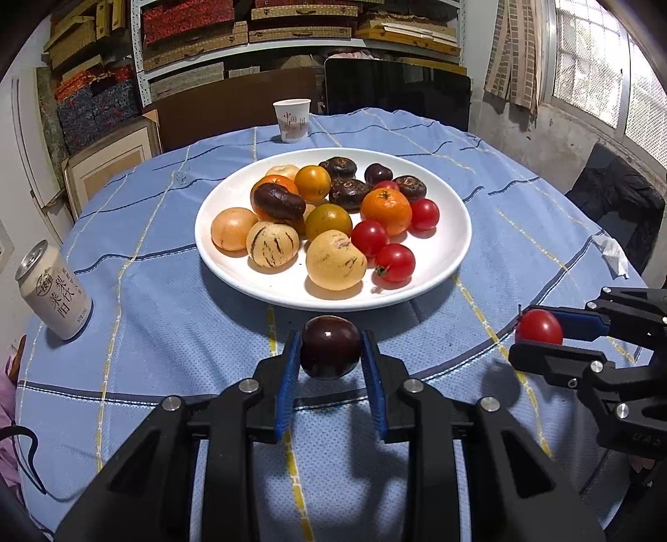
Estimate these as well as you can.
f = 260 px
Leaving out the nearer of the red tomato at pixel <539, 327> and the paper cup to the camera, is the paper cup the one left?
yes

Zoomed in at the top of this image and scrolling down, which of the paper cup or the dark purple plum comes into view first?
the paper cup

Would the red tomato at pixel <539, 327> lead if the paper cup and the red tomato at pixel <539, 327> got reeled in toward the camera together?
yes

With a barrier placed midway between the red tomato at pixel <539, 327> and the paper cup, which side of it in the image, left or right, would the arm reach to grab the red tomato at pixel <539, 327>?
right

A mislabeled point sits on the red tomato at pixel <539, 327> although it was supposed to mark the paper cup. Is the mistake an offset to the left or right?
right

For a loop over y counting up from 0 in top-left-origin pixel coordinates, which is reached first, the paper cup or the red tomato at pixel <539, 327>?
the paper cup

